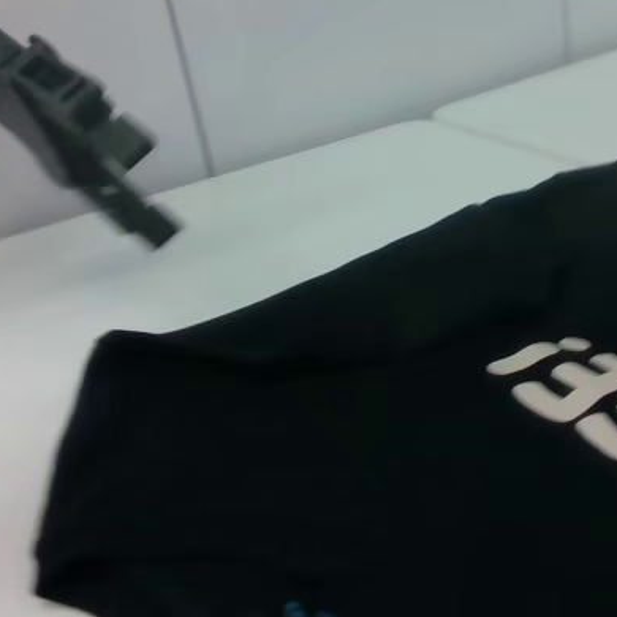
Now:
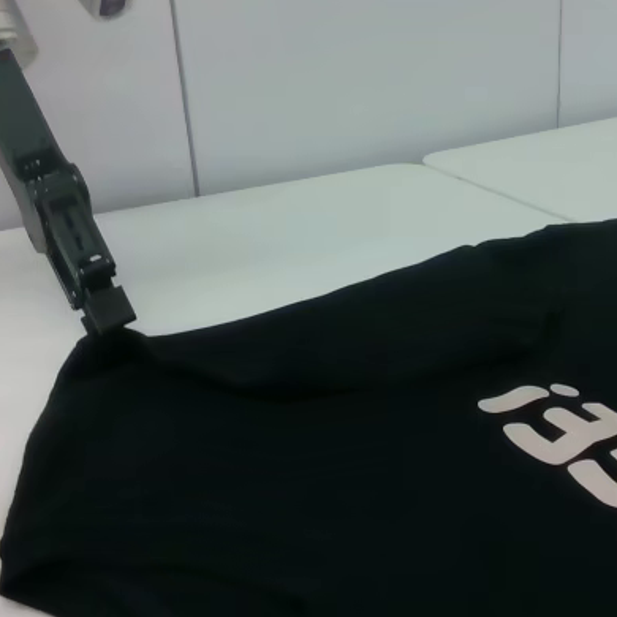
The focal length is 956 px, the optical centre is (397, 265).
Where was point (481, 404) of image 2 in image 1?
[491, 366]
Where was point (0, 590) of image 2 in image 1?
[37, 592]
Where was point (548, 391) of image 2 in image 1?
[558, 347]
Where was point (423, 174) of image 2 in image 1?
[432, 131]
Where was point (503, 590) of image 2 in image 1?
[514, 553]
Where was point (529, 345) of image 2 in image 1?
[538, 301]
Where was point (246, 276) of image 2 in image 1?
[260, 254]
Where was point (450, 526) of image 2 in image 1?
[461, 492]
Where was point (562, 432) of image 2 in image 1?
[572, 388]
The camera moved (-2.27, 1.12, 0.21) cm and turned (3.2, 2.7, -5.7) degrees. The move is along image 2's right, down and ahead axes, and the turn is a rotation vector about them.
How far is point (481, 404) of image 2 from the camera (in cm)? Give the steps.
In image 1: (491, 366)
Lens distortion: small
With the camera's turn undone = (491, 366) rotated by (-3.2, -2.7, 5.7) degrees = (433, 427)
Shift in x = 433 - 481 = -48 px
Pixels from centre = 433 - 397 = 36 px
Depth = (focal length · move right - pixels from centre · move ahead) / shift = (956 · (-2.27) - 36 · 0.21) / (-48) = (-2170.12 - 7.56) / (-48) = -2177.68 / (-48) = 45.4 cm
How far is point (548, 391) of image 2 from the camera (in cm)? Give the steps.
In image 1: (558, 347)
Lens distortion: small
With the camera's turn undone = (558, 347) rotated by (-3.2, -2.7, 5.7) degrees = (501, 414)
Shift in x = 501 - 548 = -47 px
Pixels from centre = 501 - 397 = 104 px
Depth = (focal length · move right - pixels from centre · move ahead) / shift = (956 · (-2.27) - 104 · 0.21) / (-47) = (-2170.12 - 21.84) / (-47) = -2191.96 / (-47) = 46.6 cm
